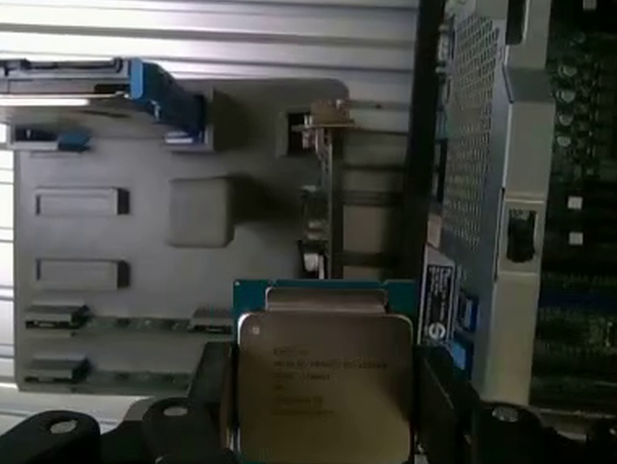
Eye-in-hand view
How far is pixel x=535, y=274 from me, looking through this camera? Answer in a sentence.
Pixel x=535, y=274 sits about 24.6 centimeters away.
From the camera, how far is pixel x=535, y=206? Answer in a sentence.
The depth is 24.3 centimeters.
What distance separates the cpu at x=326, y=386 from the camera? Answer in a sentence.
Its depth is about 14.3 centimeters.
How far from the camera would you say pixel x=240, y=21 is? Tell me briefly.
Around 40.5 centimeters.
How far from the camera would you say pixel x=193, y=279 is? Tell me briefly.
Roughly 41.4 centimeters.
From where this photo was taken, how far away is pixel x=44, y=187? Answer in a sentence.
It's 40.7 centimeters away.
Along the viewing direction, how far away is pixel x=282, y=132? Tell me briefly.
Approximately 36.9 centimeters.
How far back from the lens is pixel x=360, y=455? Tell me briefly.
Somewhere near 14.4 centimeters.
